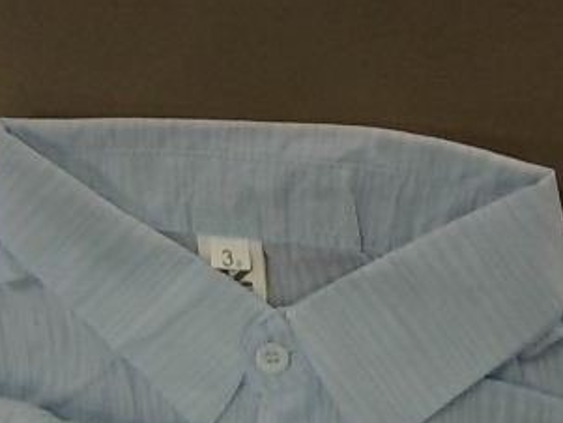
> What's the depth of point (23, 203) in this frame?
(A) 333 millimetres
(B) 672 millimetres
(A)
> Would you say point (507, 115) sits under 170 millimetres away from the camera?
(A) No
(B) Yes
(A)
> So how far away from us is point (522, 42) in this picture?
(A) 268 millimetres
(B) 144 millimetres
(A)
